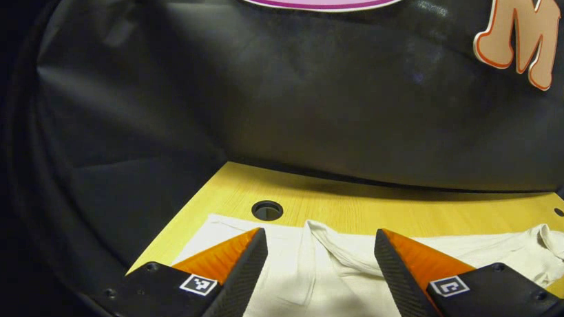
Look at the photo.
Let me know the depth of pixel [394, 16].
7.3 inches
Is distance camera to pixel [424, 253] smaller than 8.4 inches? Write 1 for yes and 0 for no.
1
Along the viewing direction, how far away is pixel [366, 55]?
9.1 inches
